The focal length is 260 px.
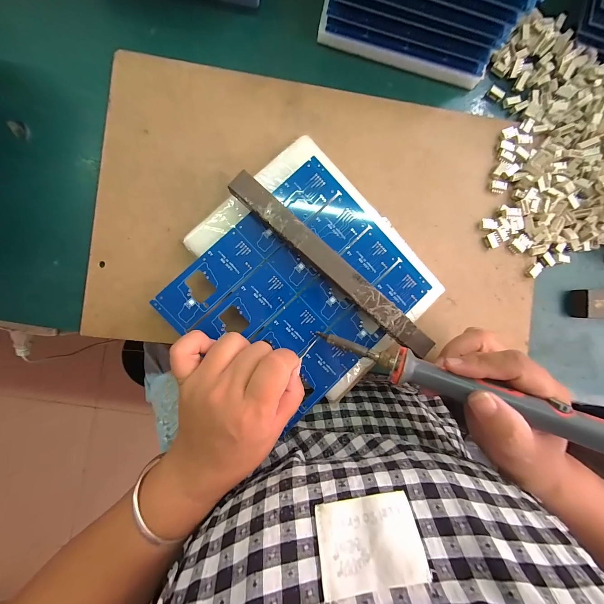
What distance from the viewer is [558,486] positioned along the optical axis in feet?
0.627

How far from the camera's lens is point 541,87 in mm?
275

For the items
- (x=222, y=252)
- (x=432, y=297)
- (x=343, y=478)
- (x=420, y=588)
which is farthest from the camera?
(x=432, y=297)

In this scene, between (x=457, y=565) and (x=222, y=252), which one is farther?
(x=222, y=252)

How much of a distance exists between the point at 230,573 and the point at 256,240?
0.724ft

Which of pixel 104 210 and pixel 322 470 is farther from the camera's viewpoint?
pixel 104 210

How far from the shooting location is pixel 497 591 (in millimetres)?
135

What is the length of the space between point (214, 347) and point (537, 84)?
0.412 m

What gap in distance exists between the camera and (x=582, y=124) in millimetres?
263

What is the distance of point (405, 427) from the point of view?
0.867 ft

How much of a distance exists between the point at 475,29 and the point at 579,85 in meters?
0.142

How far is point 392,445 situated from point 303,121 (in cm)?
30.1

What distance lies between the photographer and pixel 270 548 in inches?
5.78

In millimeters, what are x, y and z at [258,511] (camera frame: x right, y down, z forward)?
(-27, 131, 165)

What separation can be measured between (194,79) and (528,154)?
33.8 cm

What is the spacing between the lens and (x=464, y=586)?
0.137m

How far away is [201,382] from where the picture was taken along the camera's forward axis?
0.587ft

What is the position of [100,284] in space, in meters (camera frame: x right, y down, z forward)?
(-0.185, -0.016, 0.242)

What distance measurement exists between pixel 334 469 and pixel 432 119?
13.29 inches

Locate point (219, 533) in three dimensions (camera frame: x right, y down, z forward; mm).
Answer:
(-51, 143, 163)

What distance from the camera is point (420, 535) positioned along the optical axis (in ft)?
0.501

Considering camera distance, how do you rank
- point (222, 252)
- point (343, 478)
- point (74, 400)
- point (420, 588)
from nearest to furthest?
point (420, 588), point (343, 478), point (222, 252), point (74, 400)

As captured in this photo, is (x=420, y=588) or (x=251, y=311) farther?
(x=251, y=311)
